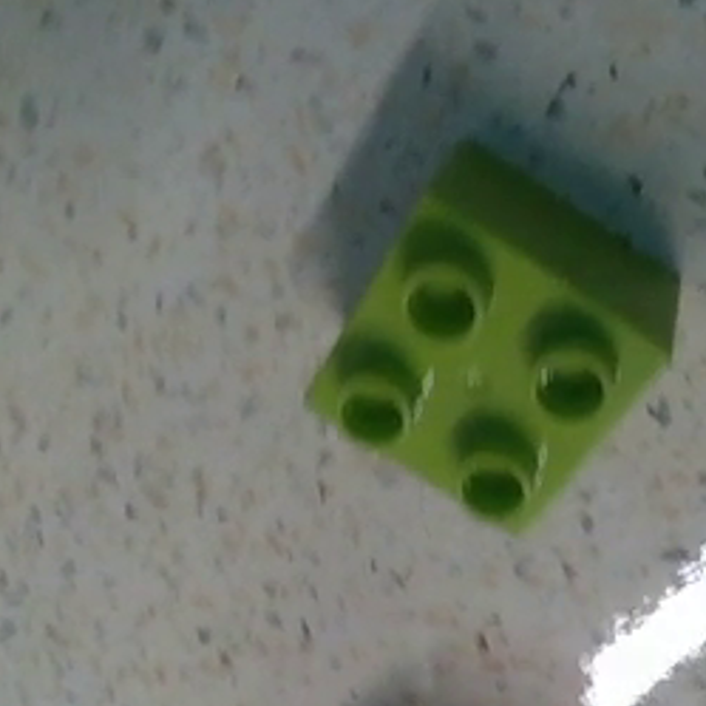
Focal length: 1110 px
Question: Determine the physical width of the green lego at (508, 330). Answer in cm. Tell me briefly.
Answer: The green lego at (508, 330) is roughly 3.0 centimetres across.

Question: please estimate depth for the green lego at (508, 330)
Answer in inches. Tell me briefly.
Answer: The green lego at (508, 330) has a depth from the camera of 4.7 inches.

